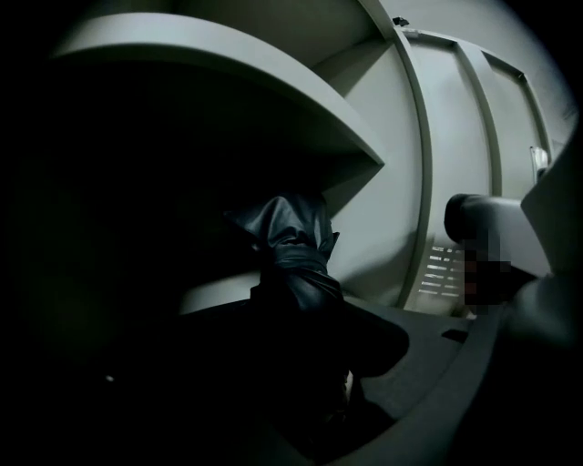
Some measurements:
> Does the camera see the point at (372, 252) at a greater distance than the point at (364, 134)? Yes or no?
Yes.
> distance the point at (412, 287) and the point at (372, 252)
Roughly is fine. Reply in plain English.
The direct distance between the point at (412, 287) and the point at (372, 252) works out to 3 inches.
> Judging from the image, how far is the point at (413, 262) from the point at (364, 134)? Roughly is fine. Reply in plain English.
The segment joining the point at (413, 262) and the point at (364, 134) has a length of 6 inches.
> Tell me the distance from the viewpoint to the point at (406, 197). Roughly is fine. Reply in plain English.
The camera sees the point at (406, 197) at a depth of 5 inches.
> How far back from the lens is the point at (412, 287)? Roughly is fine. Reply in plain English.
From the viewpoint of this photo, the point at (412, 287) is 5 inches away.
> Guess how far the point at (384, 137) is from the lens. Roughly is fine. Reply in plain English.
The camera sees the point at (384, 137) at a depth of 5 inches.
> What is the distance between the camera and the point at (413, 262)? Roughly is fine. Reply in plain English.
The point at (413, 262) sits 5 inches from the camera.
